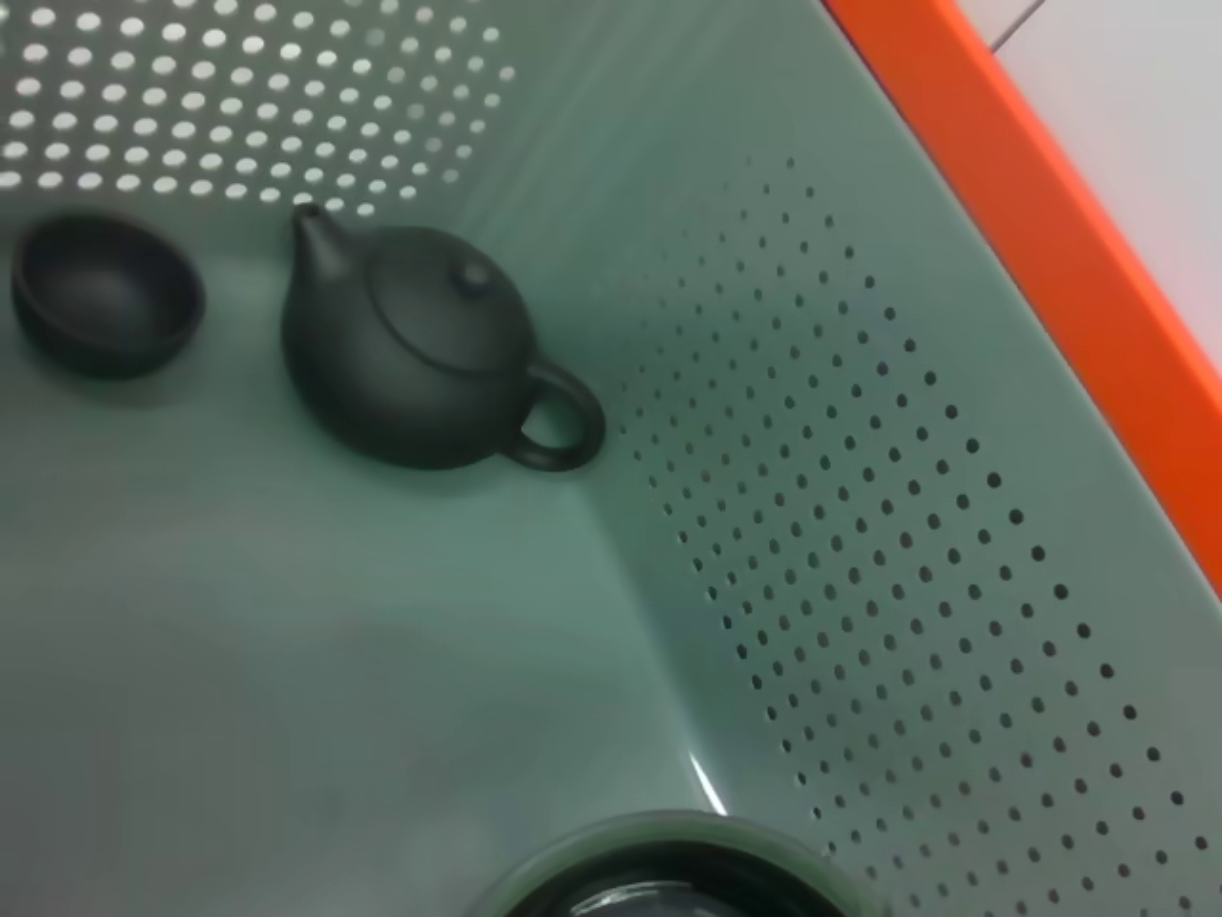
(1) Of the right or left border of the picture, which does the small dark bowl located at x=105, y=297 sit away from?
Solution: right
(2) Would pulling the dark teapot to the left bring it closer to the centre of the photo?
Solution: no
